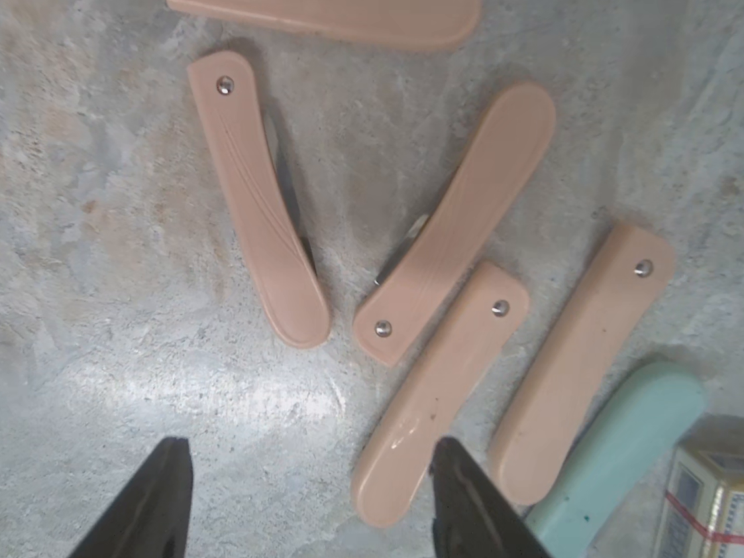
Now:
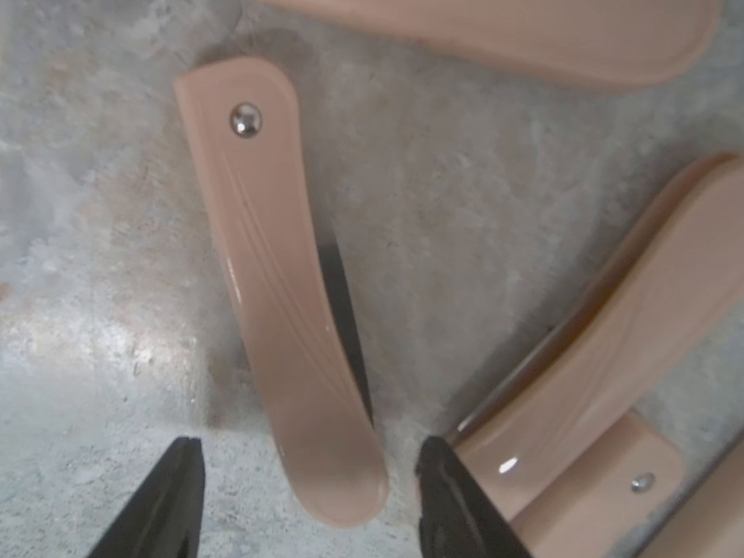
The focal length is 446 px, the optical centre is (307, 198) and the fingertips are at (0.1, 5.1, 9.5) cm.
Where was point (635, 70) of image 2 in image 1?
[432, 38]
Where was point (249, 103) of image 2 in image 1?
[226, 76]
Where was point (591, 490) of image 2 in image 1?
[462, 317]
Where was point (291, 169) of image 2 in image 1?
[253, 112]
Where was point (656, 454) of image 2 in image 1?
[505, 286]
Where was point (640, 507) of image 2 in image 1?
[503, 328]
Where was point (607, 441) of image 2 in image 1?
[470, 279]
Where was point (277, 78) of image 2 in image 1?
[241, 61]
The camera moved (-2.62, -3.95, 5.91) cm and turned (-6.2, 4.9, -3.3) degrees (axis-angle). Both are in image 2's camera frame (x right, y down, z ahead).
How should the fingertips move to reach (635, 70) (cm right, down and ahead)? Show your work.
In image 1: (432, 38)
Lens distortion: small
Corrected for the turn = (432, 38) rotated by (6.2, -4.9, 3.3) degrees = (407, -8)
Shift in x = 407 - 635 = -228 px
Pixels from centre = 407 - 307 = 100 px
Depth = (focal length * move right - pixels from centre * move ahead) / shift = (446 * (-2.62) - 100 * 5.91) / (-228) = (-1168.52 - 591) / (-228) = -1759.52 / (-228) = 7.7 cm
Right of the camera = (x - centre x) * depth / focal length = (635 - 307) * 7.7 / 446 = 5.7 cm
Down from the camera = (y - centre y) * depth / focal length = (70 - 198) * 7.7 / 446 = -2.2 cm
From the fingertips = (right, down, depth) - fingertips = (5.7, -2.2, 7.7) - (0.1, 5.1, 9.5) = (5.6, -7.3, -1.8) cm
Between the fingers? no
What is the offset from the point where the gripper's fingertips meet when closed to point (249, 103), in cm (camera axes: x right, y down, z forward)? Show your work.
In image 1: (226, 76)
Lens distortion: small, but non-square pixels can throw off triangulation
Depth: about 8.3 cm
Right of the camera: about -1.1 cm
Down from the camera: about -1.6 cm
From the fingertips = (right, down, depth) - fingertips = (-1.1, -1.6, 8.3) - (0.1, 5.1, 9.5) = (-1.2, -6.7, -1.2) cm
Between the fingers? no
